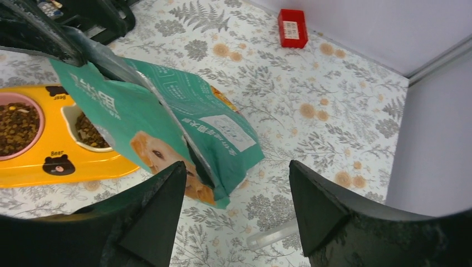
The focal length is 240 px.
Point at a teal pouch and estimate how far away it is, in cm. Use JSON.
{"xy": [172, 122], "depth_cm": 19.3}
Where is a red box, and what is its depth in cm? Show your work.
Location: (292, 26)
Edges: (279, 28), (306, 28)
Span in the image = 306 - 279 = 27 px
Physical span ≈ 7.4 cm
Depth = focal length * physical span / span in the image = 240 * 7.4 / 27 = 65.8 cm
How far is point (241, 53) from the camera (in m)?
0.612
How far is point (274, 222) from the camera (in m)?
0.501
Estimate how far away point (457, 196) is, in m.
0.427
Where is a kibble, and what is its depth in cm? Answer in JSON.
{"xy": [18, 114], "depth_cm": 45.3}
